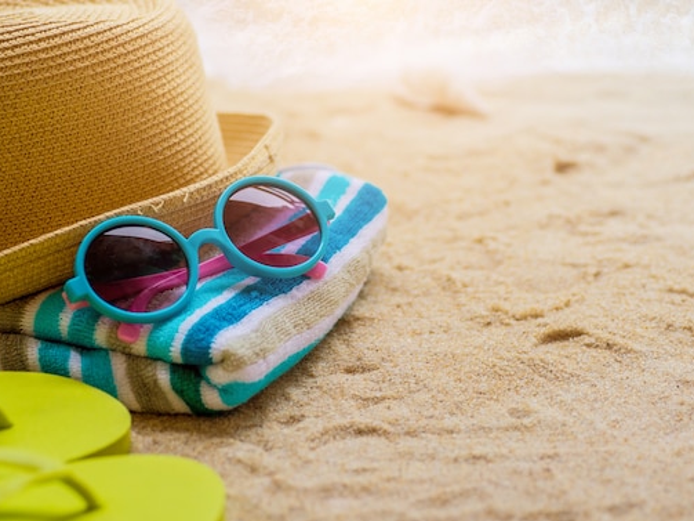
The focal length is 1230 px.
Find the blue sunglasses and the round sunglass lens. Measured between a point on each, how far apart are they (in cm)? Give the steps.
Blue sunglasses: pixel (173, 264), depth ≈ 58.6 cm
Round sunglass lens: pixel (137, 268), depth ≈ 58.1 cm
Difference in the image plane ≈ 1.6 cm
Depth difference = 58.6 − 58.1 = 0.5 cm
Straight-line distance = √(difference in the image plane² + depth difference²) = √(1.6² + 0.5²) = 1.7 cm
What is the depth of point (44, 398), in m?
0.563
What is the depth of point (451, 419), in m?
0.566
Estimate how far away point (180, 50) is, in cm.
65.5
